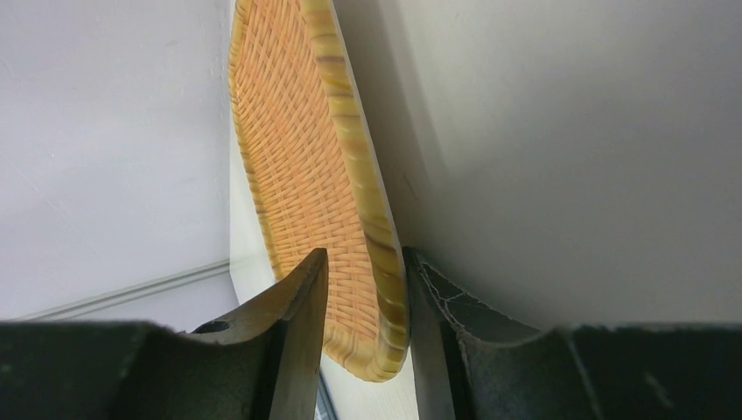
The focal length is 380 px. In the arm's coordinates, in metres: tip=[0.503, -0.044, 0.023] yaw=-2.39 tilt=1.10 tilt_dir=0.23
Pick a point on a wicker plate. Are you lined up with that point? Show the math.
Wicker plate: at (300, 122)
Where the gripper would land if lowered vertically: (369, 252)
Gap right in the image ≈ -0.070 m
Gap up in the image ≈ 0.039 m
Image right, in the arm's axes = (cos(yaw), sin(yaw)) = (cos(-2.39), sin(-2.39)) = (-0.731, -0.683)
Image up, in the arm's axes = (-sin(yaw), cos(yaw)) = (0.683, -0.731)
Move = gap right × image right + gap up × image up = -0.070 × (-0.731, -0.683) + 0.039 × (0.683, -0.731) = (0.078, 0.019) m
Target = tip + move = (0.503, -0.044) + (0.078, 0.019) = (0.581, -0.025) m
Distance to move = √(0.078² + 0.019²) = 0.080 m
Lined up (within 0.02 m)? 0.080 ≥ 0.02, so no
